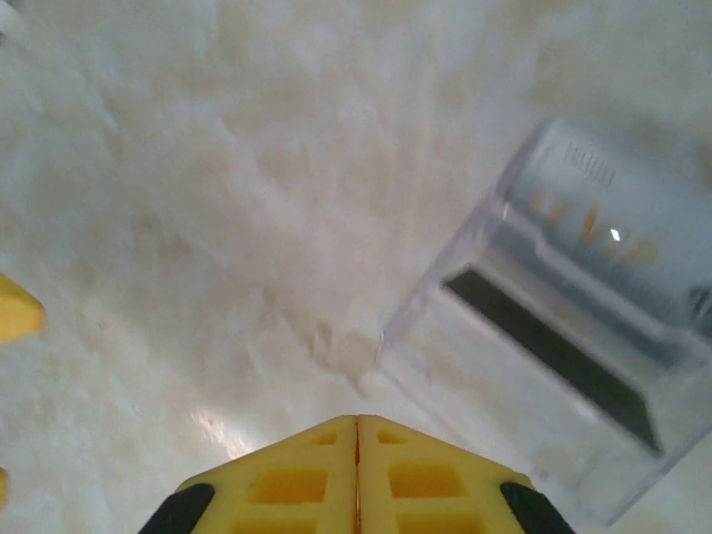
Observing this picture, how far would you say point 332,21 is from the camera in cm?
25.8

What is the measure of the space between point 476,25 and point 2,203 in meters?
0.329

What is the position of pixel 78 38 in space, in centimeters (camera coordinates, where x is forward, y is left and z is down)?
(30.8, 19.8, -16.6)

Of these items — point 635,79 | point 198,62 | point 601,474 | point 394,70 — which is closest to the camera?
point 601,474

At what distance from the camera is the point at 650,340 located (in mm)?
162

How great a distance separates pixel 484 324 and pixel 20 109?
0.349 m

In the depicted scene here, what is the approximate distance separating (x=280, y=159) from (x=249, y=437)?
0.154 meters

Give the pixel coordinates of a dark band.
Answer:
(545, 357)

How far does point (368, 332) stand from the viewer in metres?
0.224

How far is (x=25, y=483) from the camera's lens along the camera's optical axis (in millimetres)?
260

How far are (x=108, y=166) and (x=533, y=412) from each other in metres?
0.289

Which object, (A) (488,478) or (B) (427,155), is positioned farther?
(B) (427,155)

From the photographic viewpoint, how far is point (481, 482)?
64mm

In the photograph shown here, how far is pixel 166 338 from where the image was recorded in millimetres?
252

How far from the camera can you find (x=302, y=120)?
0.828 ft

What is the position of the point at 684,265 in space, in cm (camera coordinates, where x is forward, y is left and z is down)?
(14.1, -10.7, -0.2)

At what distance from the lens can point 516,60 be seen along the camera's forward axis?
0.741ft

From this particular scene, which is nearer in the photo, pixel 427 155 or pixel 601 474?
pixel 601 474
